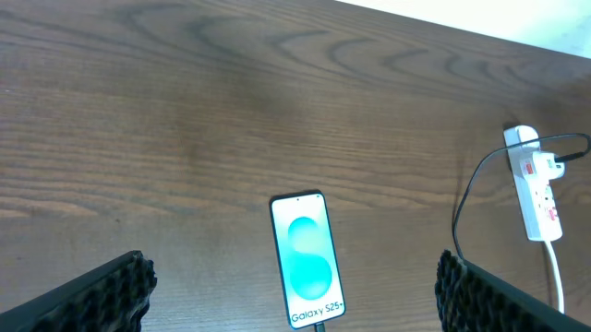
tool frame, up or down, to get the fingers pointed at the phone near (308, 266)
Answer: It's down.
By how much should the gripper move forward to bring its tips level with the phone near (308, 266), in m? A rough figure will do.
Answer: Around 0.21 m to go.
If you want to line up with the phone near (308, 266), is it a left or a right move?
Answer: Right.
